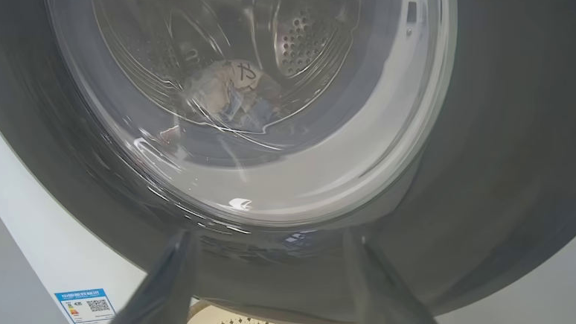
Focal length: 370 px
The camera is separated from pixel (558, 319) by 564 mm.
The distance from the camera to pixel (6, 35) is 292 mm.
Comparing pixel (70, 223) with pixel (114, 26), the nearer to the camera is pixel (114, 26).
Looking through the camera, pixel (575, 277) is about 633 mm away.
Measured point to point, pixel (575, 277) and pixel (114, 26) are 803 mm apart.
